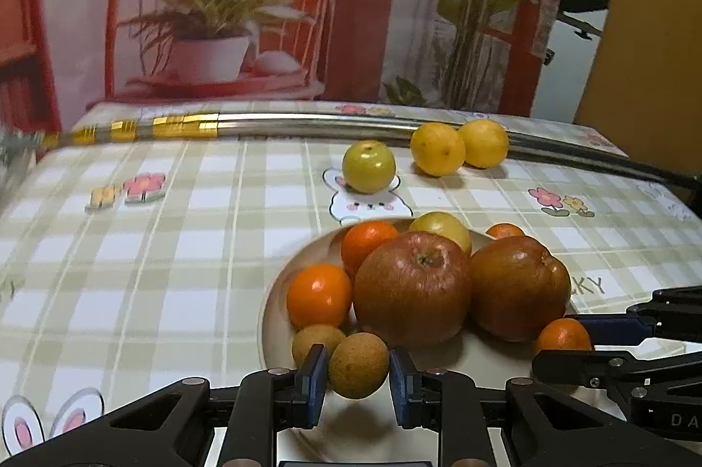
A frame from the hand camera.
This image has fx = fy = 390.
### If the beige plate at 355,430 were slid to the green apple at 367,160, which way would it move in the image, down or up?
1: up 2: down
1

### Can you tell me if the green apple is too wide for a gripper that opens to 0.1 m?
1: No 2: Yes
1

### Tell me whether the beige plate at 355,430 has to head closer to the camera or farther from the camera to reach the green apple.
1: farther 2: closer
1

